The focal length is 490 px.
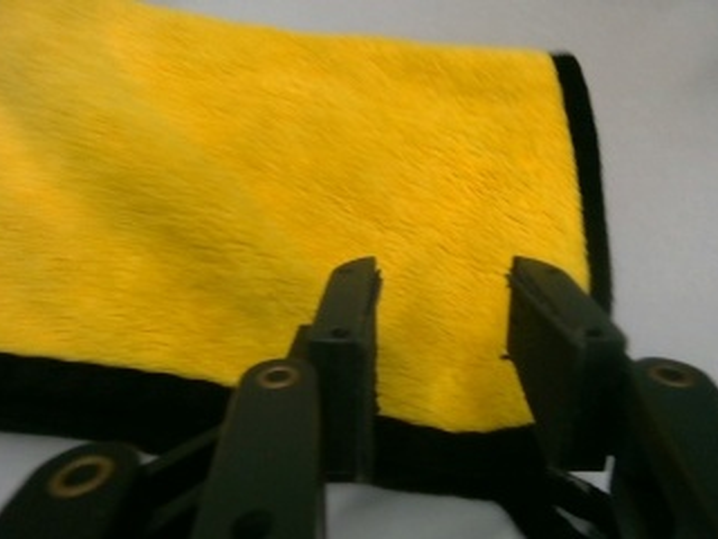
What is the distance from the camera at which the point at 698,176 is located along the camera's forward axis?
0.174 metres

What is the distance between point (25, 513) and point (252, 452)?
0.023 meters

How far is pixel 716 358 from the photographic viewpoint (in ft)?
0.468

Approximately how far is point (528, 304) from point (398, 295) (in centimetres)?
6.8

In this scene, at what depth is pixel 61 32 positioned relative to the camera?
0.185 m

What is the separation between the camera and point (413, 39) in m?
0.195

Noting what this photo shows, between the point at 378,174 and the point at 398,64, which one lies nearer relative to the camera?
the point at 378,174

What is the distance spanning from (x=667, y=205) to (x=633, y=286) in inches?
1.50

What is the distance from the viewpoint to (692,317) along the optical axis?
14.9cm

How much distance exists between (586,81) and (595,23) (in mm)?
38

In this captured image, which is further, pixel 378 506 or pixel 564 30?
pixel 564 30

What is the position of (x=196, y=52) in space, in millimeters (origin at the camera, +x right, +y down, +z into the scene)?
(-61, -82, 186)

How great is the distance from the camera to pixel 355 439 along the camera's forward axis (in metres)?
0.076

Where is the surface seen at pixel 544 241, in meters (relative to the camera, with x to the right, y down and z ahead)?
(0.062, -0.009, 0.159)

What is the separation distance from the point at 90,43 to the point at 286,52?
0.071 m

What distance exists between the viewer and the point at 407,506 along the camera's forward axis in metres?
0.111

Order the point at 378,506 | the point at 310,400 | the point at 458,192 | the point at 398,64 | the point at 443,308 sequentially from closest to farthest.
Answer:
the point at 310,400
the point at 378,506
the point at 443,308
the point at 458,192
the point at 398,64

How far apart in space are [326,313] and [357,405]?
0.050 feet

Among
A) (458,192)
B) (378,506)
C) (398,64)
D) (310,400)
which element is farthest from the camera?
(398,64)

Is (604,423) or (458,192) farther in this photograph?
(458,192)

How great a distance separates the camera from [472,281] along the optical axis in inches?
5.87

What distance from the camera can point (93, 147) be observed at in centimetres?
16.3

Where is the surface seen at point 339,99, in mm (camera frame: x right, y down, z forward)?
(-7, -63, 180)
